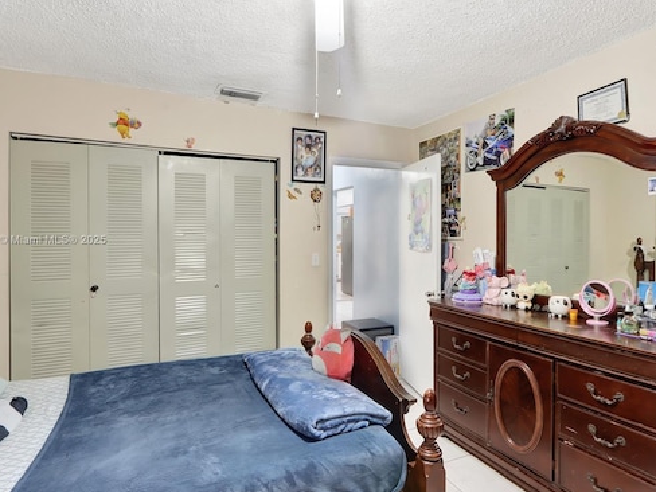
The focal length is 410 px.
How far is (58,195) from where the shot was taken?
10.0 ft

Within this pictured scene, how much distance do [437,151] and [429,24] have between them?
1662 mm

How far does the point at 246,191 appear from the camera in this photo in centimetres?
353

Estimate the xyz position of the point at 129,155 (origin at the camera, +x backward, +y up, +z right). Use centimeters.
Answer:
(-321, 68, -147)

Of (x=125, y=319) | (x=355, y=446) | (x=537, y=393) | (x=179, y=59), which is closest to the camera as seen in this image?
(x=355, y=446)

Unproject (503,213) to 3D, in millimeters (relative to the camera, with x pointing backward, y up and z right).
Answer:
(-2849, 238, 1271)

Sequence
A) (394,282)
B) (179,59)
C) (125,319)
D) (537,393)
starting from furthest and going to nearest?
(394,282), (125,319), (179,59), (537,393)

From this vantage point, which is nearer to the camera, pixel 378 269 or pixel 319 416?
pixel 319 416

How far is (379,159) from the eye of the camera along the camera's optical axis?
3.92 m

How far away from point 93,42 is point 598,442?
333cm

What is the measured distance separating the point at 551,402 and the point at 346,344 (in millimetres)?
1066

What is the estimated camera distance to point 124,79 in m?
3.02

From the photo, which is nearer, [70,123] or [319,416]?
[319,416]

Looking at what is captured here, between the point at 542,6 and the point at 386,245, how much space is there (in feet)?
8.53

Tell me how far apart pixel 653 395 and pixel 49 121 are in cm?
380

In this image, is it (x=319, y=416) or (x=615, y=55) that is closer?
(x=319, y=416)

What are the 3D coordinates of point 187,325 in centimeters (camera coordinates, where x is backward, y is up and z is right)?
(-338, -63, -110)

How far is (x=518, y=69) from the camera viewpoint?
8.25 feet

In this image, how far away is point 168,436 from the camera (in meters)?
1.53

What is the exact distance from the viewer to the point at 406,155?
4.01 m

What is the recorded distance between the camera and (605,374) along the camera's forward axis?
1.71 metres

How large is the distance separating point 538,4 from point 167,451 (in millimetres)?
2392

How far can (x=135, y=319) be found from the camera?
3.24m
